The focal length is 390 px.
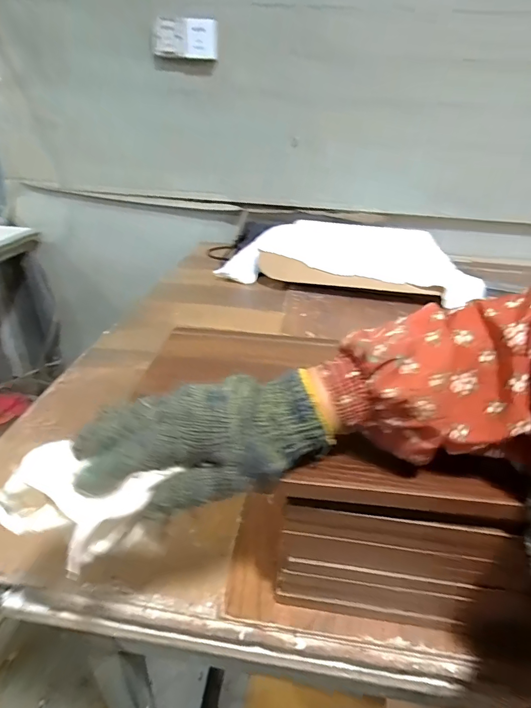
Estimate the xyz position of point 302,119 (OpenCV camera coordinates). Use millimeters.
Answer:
(109, -691, 1163)

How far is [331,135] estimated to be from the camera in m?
1.185

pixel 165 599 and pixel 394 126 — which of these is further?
pixel 394 126

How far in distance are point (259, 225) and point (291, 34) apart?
49.2 centimetres

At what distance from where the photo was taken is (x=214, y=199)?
1297 millimetres

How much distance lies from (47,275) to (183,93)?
31.87 inches

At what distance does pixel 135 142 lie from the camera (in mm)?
1313

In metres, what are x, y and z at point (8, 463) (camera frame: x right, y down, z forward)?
(-0.312, 0.133, 0.479)

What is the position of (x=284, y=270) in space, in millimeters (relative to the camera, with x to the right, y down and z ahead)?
(46, -203, 952)

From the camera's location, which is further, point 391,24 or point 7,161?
point 7,161

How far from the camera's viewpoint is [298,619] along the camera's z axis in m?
0.333

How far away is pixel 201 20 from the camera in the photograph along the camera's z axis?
1050mm

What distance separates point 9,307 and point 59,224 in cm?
41.4

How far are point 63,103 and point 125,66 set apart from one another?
226 millimetres

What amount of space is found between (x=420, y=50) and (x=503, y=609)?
1.347 meters

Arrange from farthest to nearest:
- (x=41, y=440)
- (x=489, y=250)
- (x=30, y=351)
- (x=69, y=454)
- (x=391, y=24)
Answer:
(x=30, y=351)
(x=489, y=250)
(x=391, y=24)
(x=41, y=440)
(x=69, y=454)

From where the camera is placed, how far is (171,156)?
136.4 cm

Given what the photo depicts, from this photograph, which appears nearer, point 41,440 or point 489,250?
point 41,440

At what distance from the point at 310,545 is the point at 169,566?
0.493 ft

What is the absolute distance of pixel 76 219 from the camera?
4.594ft

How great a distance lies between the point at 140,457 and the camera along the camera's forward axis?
0.243m

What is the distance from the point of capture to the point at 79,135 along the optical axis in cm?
126.9

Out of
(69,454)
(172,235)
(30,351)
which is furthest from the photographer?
(30,351)
